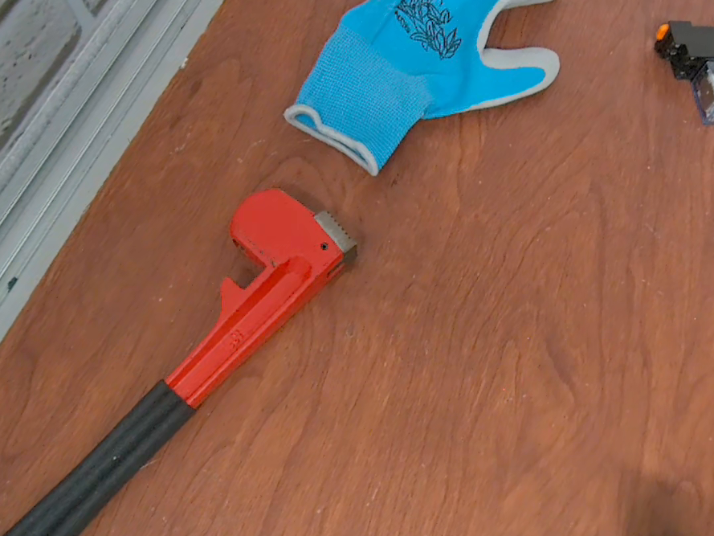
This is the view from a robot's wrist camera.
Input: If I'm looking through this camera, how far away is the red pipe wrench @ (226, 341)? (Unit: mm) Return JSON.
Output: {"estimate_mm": 301}
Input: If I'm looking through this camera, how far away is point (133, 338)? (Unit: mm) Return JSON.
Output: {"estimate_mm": 318}
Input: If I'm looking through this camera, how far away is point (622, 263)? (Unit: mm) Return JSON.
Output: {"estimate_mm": 321}
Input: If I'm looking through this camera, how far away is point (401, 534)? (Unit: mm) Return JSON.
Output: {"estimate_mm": 271}
